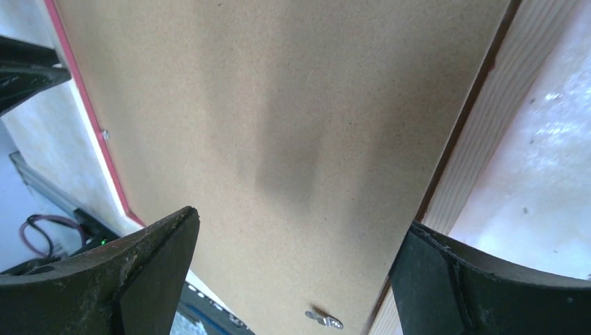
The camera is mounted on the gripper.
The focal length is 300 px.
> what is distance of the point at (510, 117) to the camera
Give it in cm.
12.3 cm
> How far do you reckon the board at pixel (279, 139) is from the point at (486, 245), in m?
0.126 m
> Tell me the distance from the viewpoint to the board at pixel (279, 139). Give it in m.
0.171 m
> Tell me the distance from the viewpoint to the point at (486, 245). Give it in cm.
16.0 cm
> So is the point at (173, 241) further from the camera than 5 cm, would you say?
yes
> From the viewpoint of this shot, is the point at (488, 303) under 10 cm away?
yes
